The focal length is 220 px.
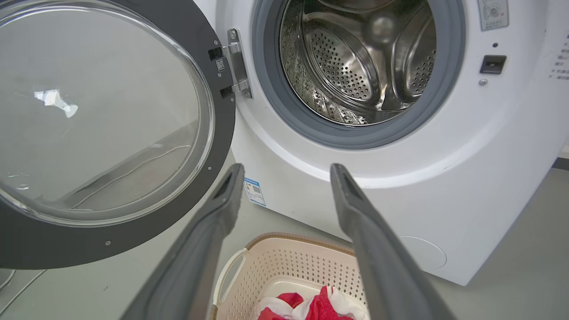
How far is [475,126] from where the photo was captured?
29.8cm

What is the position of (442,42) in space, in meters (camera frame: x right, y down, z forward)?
(0.204, -0.146, 0.271)

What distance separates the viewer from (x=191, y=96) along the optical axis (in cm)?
41.2

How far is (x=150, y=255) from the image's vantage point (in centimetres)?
67.7

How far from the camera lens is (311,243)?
1.545 ft

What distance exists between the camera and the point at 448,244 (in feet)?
1.365

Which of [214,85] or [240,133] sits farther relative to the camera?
[240,133]

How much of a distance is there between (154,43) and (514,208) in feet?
1.978

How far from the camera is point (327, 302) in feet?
1.424

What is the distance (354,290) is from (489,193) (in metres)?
0.324

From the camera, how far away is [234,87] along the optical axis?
1.527ft

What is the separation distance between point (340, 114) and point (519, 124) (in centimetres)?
48.7

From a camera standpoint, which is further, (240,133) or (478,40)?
(240,133)

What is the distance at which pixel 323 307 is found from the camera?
16.88 inches

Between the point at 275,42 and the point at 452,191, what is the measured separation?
418 mm

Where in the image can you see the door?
[66,244]

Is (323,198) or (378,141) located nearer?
(378,141)

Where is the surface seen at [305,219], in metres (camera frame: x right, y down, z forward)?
(0.068, 0.178, 0.631)
